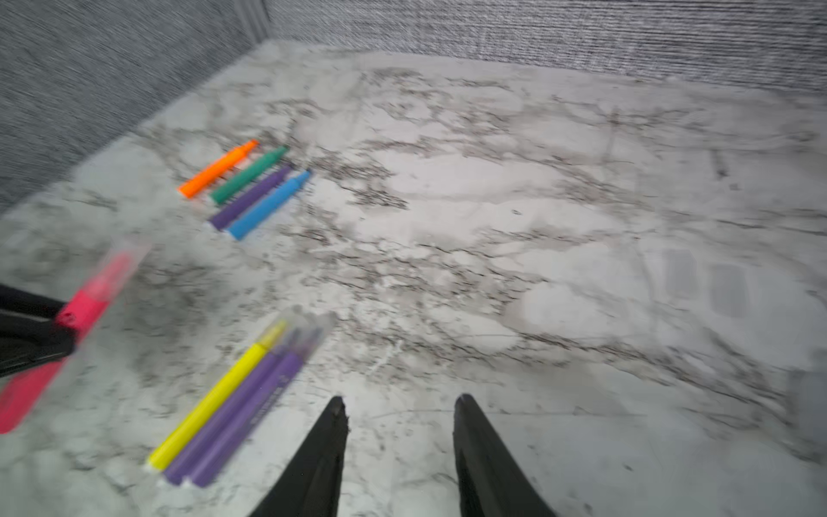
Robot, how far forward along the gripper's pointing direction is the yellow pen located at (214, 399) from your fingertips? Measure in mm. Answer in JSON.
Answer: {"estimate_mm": 84}
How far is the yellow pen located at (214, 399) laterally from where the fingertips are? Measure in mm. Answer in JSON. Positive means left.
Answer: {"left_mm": 142}
